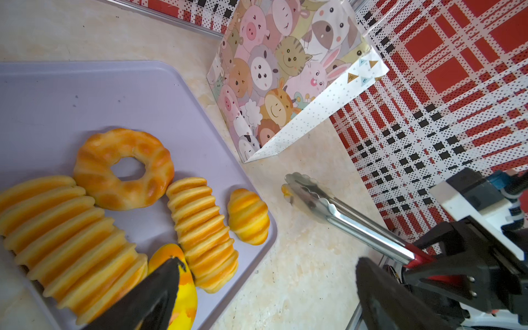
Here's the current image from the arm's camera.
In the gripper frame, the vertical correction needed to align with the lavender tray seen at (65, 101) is 1.8in up.
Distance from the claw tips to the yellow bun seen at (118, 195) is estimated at 8.3in.
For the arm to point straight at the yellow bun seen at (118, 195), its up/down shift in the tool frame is 1.5in down.
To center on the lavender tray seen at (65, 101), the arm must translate left.
